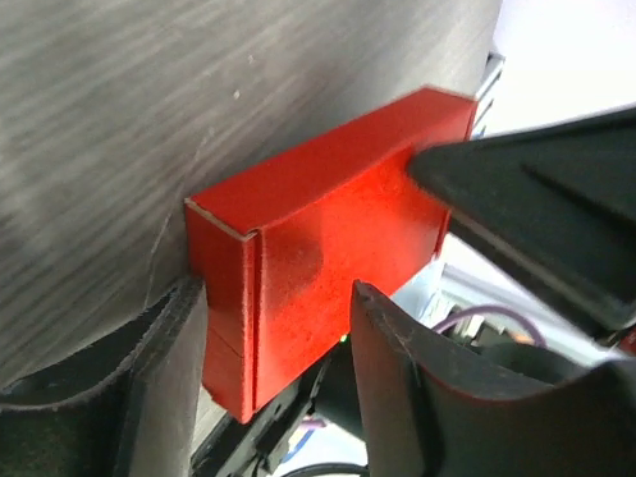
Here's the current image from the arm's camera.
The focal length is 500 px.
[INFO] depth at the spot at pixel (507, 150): 157 millimetres
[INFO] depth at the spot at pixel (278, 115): 157 millimetres
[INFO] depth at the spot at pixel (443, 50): 280 millimetres
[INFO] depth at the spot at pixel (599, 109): 433 millimetres
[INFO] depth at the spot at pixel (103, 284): 118 millimetres
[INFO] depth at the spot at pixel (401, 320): 105 millimetres
